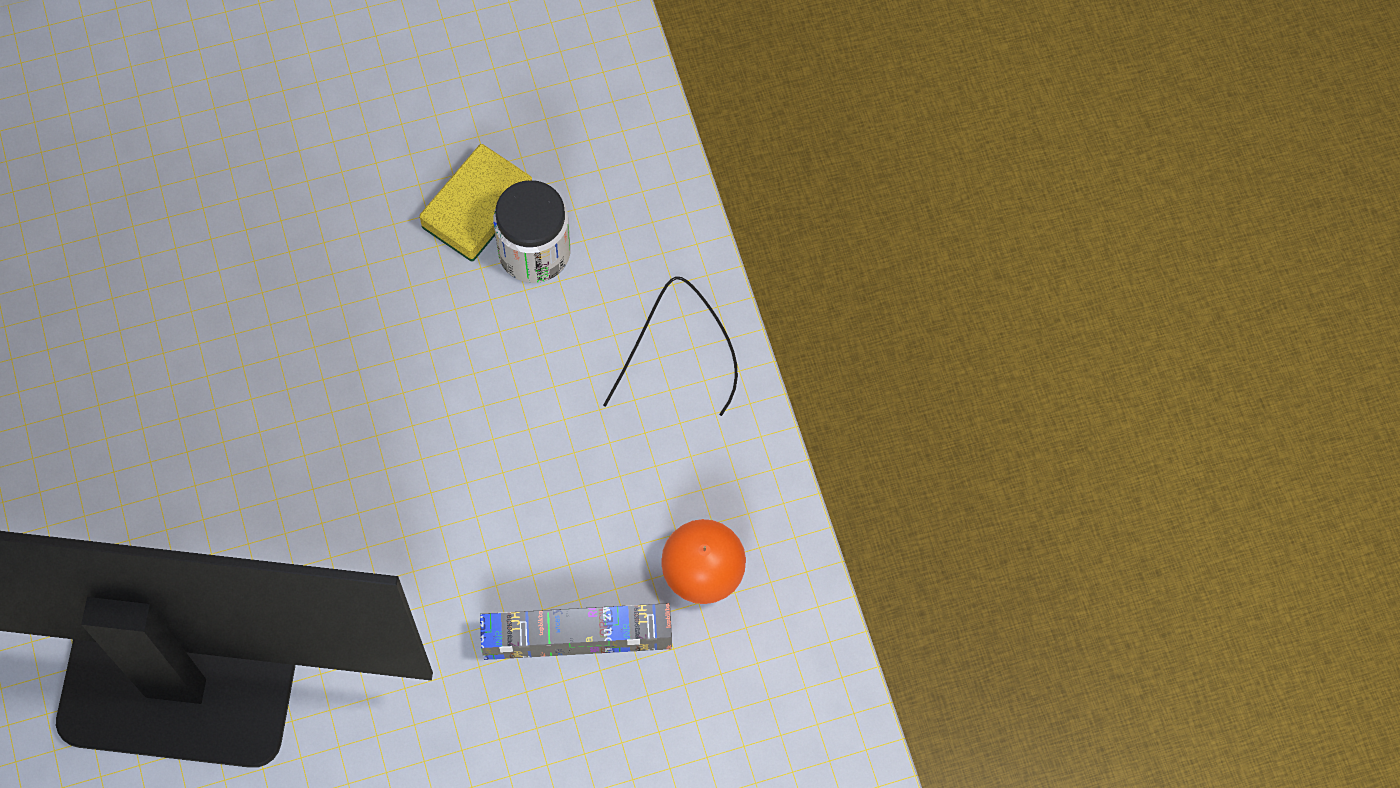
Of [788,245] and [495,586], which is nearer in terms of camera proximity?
[495,586]

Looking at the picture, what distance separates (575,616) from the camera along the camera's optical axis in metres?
2.212

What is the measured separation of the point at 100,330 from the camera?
235.7 cm

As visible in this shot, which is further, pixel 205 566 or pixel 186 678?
pixel 186 678

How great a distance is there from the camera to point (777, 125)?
3.302 meters

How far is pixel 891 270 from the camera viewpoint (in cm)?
322.3

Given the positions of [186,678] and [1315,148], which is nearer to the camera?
[186,678]

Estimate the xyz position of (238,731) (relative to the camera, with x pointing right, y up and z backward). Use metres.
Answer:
(-0.447, -0.327, -2.199)

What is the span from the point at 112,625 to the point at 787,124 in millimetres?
1601

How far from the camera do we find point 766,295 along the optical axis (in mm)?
3205

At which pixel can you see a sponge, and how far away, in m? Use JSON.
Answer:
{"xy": [471, 202], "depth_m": 2.386}

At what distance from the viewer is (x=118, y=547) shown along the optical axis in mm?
1831

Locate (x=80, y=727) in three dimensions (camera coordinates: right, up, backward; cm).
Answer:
(-60.0, -32.3, -219.7)

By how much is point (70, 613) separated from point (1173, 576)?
1589mm

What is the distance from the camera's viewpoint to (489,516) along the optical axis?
90.29 inches

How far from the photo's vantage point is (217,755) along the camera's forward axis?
7.186 feet

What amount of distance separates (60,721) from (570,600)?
0.507m

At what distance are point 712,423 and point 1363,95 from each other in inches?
57.92
